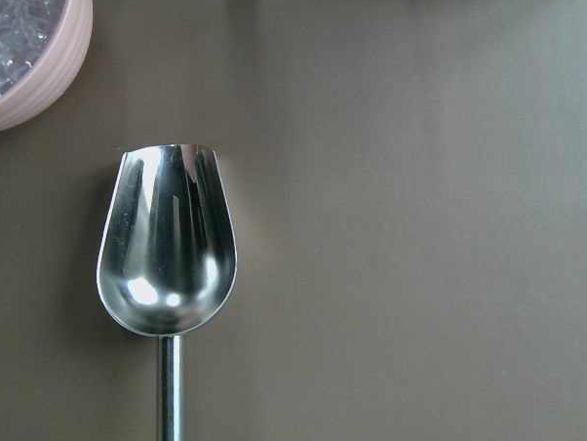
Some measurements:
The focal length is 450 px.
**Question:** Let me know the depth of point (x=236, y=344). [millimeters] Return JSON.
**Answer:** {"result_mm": 352}

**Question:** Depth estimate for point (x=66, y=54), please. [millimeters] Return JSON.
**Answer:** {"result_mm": 291}

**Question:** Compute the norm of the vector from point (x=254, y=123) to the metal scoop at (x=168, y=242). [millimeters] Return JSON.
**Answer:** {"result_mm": 116}

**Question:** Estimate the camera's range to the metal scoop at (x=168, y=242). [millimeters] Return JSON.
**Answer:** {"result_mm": 341}

